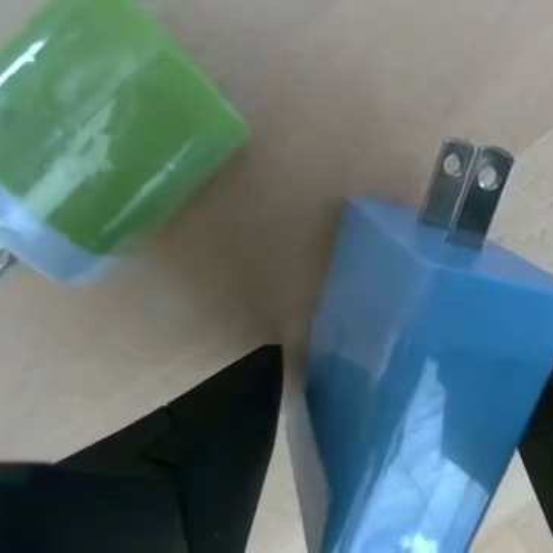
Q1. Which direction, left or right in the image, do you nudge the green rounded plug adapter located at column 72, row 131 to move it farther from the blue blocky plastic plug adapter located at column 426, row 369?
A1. left

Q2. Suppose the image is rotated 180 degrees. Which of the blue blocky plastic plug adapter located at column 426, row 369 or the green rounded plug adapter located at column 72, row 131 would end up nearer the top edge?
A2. the blue blocky plastic plug adapter

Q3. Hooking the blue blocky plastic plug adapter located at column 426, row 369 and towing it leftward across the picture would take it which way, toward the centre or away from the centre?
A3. toward the centre

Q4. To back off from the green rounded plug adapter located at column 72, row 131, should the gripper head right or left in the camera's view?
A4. right

